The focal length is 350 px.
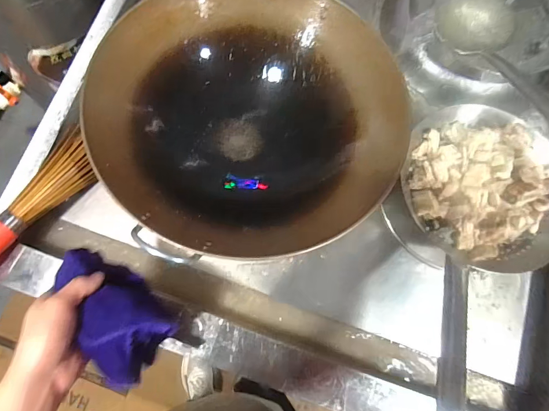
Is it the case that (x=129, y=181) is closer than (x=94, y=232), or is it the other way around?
(x=129, y=181)

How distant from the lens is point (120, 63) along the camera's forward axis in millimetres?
550

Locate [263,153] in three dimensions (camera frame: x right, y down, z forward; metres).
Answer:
(-0.026, -0.102, 0.683)

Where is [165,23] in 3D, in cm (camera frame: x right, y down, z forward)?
(-19.3, -32.1, 59.2)

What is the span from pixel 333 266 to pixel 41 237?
0.538 meters

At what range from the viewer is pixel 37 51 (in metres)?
0.830

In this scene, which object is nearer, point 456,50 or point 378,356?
point 456,50

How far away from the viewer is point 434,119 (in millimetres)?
654

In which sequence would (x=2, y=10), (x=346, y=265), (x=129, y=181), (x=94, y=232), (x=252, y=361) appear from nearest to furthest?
(x=129, y=181) → (x=252, y=361) → (x=94, y=232) → (x=346, y=265) → (x=2, y=10)

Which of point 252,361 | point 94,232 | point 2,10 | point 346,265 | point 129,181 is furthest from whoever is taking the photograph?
point 2,10

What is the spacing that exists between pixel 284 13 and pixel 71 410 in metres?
1.418

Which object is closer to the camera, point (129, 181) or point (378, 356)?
point (129, 181)

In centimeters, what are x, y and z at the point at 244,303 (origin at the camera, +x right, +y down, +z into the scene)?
(-5.8, 17.5, 63.1)

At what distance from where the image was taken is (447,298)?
54.9 centimetres

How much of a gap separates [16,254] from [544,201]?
2.999 ft

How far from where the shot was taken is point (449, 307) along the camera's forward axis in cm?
53.9

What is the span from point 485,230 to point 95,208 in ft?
2.245

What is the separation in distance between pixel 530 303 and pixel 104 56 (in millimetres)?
862

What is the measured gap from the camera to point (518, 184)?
658 millimetres

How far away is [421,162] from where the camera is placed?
0.667 m

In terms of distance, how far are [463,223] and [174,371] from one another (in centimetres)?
118.8

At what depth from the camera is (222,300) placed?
62.4 cm

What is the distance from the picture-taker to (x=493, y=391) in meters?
0.678
